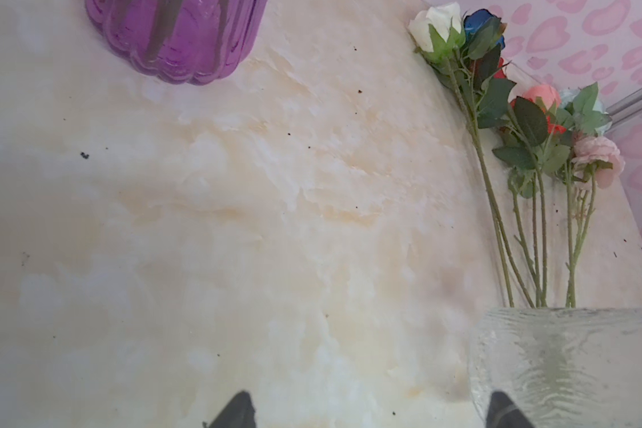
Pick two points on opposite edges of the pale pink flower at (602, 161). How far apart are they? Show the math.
Actual size ~ 7.4 cm
Edge pixels: (576, 141), (618, 173)
Size in the image = sqrt((618 - 576)**2 + (173 - 141)**2) = 53 px
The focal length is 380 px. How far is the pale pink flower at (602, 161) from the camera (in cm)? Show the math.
Distance from the camera = focal length * actual size / size in the image = 380 * 7.4 / 53 = 53.1 cm
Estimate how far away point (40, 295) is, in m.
0.183
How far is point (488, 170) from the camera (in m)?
0.477
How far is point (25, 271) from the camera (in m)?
0.184
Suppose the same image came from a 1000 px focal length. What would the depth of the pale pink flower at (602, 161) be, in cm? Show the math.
Distance from the camera = focal length * actual size / size in the image = 1000 * 7.4 / 53 = 139.6 cm
